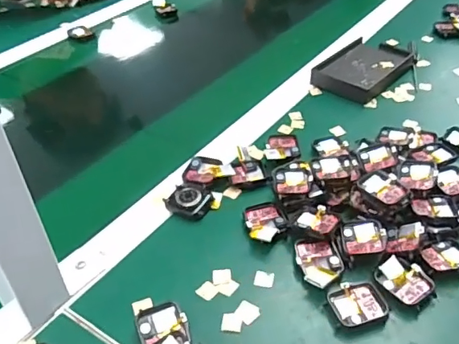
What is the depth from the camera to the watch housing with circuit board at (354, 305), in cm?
40.6
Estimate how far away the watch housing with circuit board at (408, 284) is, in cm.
42.0
